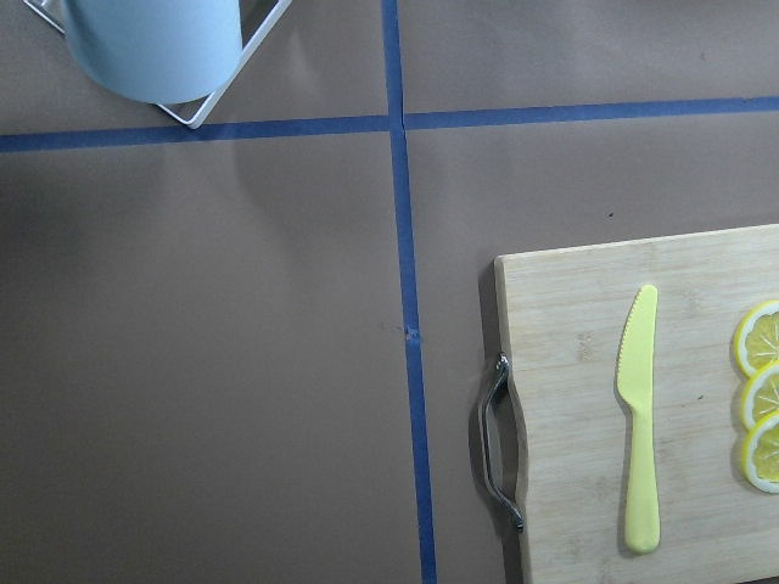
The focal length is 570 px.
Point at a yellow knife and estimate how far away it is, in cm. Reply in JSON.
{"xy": [637, 349], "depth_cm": 36.0}
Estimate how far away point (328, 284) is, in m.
0.353
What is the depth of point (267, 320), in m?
0.350
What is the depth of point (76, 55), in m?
0.238
